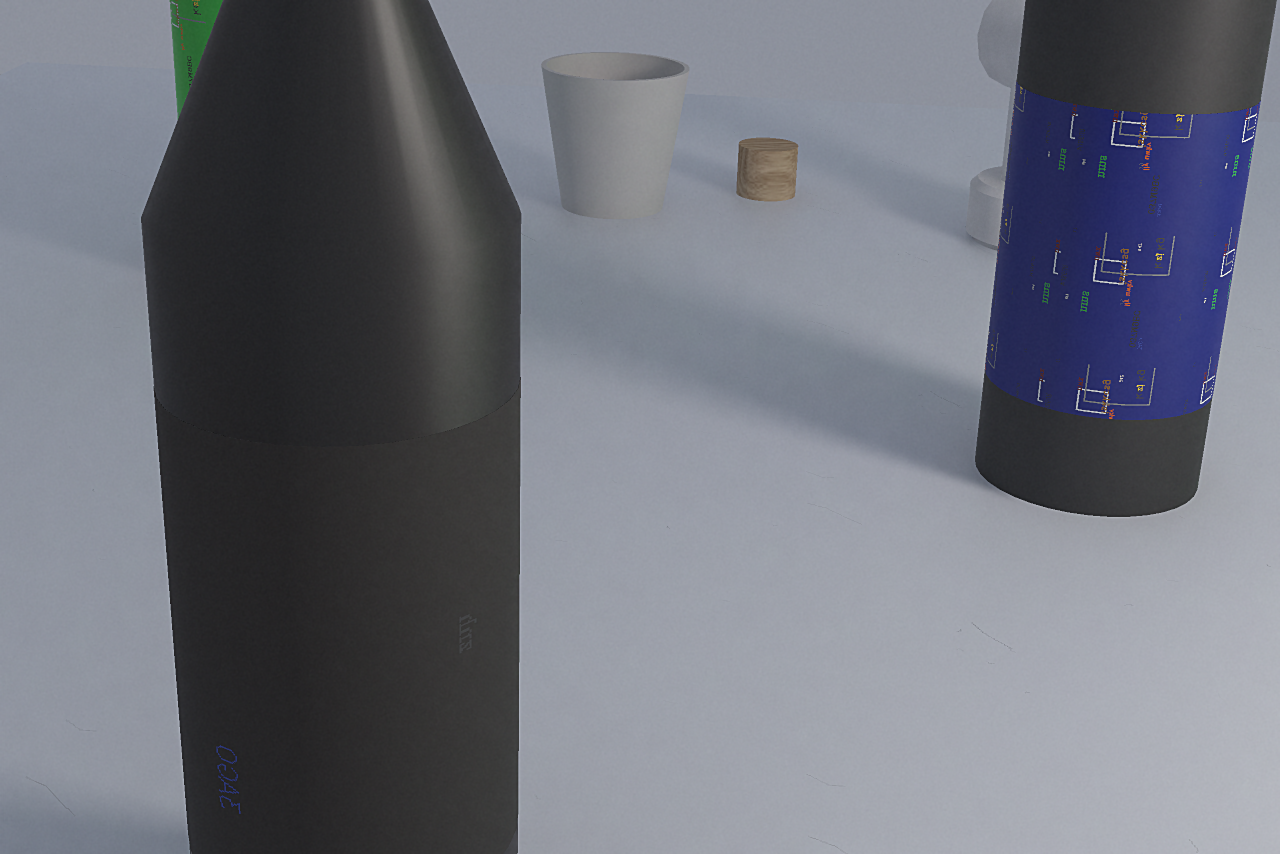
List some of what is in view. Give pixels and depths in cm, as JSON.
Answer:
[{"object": "cylinder", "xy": [767, 169], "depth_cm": 108.9}]

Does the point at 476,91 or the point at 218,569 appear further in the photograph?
the point at 476,91

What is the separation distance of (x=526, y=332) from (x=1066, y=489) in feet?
0.944

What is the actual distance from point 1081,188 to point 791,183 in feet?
1.524

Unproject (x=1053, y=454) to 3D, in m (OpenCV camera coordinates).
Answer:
(0.157, 0.010, 0.682)

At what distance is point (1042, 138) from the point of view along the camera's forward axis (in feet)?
2.137

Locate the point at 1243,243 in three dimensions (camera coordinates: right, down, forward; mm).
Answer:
(350, -107, 1042)

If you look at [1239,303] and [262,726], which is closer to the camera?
[262,726]

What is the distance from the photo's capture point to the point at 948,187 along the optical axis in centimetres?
114.1

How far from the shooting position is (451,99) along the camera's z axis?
1.138 ft

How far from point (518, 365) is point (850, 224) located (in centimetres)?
70.3

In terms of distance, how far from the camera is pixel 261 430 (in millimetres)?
344

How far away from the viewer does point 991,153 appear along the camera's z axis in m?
1.231

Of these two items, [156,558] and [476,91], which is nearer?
[156,558]

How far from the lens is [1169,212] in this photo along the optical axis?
0.640 metres

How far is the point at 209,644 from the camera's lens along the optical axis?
37.0cm

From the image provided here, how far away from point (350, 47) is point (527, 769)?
24.7 cm

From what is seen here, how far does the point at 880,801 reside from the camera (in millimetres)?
503
